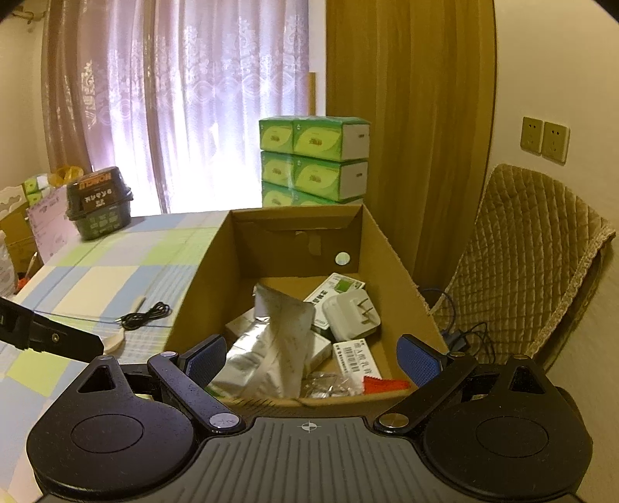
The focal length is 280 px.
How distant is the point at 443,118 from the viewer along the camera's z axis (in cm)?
65.2

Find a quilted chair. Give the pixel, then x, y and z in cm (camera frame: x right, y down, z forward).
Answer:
[529,255], at (48.9, -2.7, 50.4)

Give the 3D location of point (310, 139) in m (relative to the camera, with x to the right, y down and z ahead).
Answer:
(0.005, -0.261, 0.546)

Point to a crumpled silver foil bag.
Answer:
(271, 341)

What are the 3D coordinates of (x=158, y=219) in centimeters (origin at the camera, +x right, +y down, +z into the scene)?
(-43.0, -14.1, 74.7)

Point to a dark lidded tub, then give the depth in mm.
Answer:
(98,203), 609 mm

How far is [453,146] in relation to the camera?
69.6 cm

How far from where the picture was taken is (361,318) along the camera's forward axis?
1.132ft

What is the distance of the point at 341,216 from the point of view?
0.441m

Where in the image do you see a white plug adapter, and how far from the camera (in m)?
(349, 315), 0.345 m

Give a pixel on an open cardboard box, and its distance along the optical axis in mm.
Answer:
[201, 286], 292 mm

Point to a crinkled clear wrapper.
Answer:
(328, 385)

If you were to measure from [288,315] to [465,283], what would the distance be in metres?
0.658

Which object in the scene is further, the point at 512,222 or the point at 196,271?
the point at 512,222

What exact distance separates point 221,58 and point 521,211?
4.952 ft

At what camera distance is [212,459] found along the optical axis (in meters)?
0.045

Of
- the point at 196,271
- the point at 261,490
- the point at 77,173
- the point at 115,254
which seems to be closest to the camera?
the point at 261,490

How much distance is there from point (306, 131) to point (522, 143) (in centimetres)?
55.6

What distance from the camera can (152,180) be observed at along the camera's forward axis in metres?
1.452

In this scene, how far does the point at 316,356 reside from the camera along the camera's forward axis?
1.051 ft

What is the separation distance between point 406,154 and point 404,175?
0.197 ft

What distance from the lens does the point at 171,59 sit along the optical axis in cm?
113.0

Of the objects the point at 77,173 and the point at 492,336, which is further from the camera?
the point at 77,173
